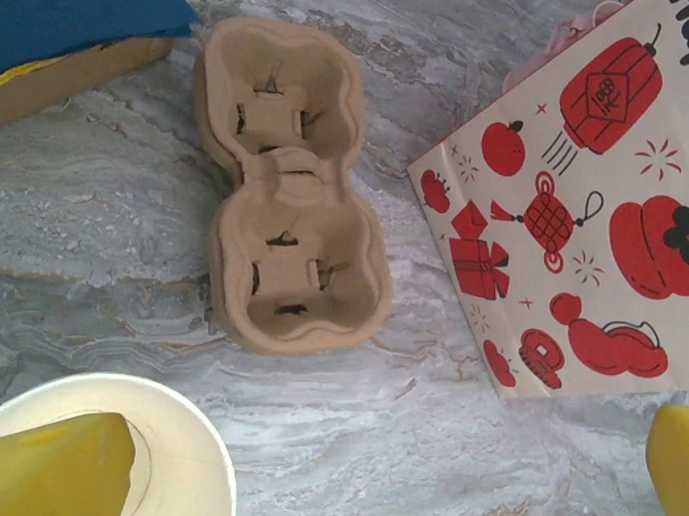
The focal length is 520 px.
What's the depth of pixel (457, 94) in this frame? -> 0.486 m.
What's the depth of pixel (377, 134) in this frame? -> 0.431 m.
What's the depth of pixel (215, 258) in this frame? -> 0.298 m.
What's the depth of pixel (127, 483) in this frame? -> 0.097 m.
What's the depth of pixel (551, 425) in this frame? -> 0.440 m.
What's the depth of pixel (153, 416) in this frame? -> 0.210 m.
